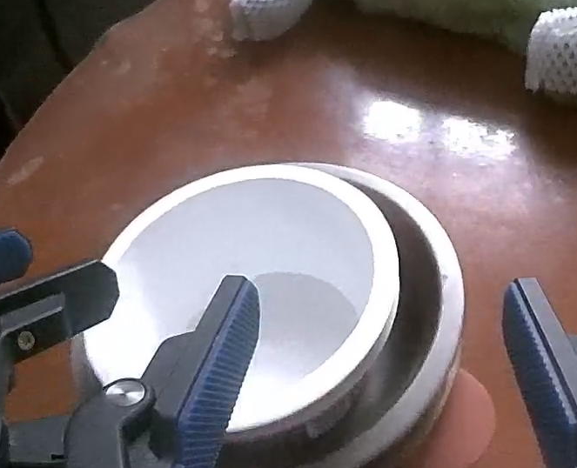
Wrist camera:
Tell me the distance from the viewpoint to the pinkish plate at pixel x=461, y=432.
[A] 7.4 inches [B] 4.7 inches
A
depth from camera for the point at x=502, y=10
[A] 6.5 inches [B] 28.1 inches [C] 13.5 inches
C
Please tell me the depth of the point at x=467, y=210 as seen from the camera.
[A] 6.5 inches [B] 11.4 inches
B
